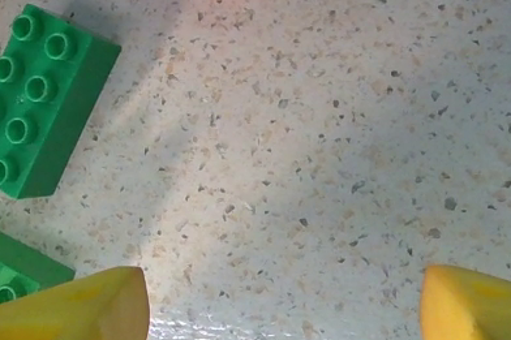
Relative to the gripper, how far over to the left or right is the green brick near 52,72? 79 millimetres to the left
